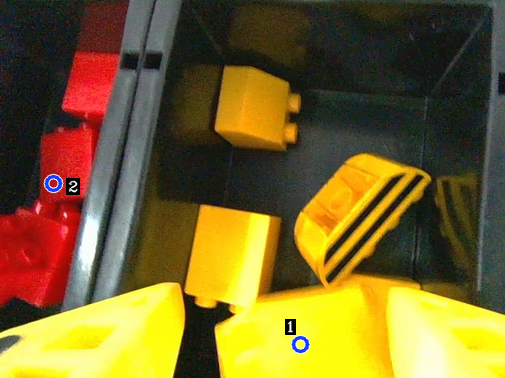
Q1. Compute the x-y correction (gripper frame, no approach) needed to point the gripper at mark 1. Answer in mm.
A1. Move 6 millimeters to the right and 38 millimeters down.

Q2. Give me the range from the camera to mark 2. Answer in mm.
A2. Close to 184 millimeters.

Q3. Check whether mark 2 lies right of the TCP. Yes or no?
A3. No

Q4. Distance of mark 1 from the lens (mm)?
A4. It's 125 millimeters away.

